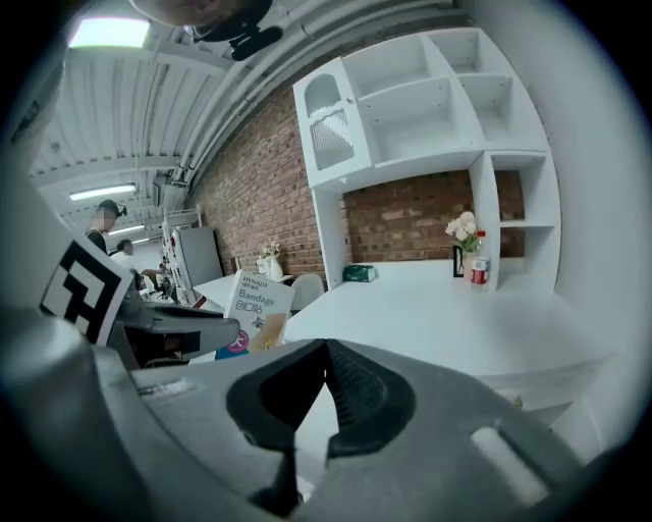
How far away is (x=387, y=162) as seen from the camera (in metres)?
0.502

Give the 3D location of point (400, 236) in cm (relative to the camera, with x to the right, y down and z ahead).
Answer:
(42.4, -14.4, 82.7)

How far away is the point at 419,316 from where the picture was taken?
421 millimetres

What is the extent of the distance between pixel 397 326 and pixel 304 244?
37.90 inches

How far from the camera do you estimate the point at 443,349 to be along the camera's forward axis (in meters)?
0.275

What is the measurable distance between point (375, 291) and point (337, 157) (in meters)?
0.615

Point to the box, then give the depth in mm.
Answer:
(257, 305), 192 mm

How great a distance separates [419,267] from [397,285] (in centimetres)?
18.3

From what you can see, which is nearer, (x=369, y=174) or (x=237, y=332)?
(x=237, y=332)

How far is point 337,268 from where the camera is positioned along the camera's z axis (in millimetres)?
848

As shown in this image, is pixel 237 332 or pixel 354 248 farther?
pixel 354 248

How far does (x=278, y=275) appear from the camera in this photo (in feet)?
4.294

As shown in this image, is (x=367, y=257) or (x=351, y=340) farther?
(x=367, y=257)

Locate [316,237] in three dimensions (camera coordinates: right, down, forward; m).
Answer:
(-0.080, -0.181, 1.143)

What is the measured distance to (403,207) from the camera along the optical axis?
0.778 meters

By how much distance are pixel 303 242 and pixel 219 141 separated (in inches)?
80.17

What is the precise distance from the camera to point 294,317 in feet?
1.850

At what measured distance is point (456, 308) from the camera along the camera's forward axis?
40.1cm
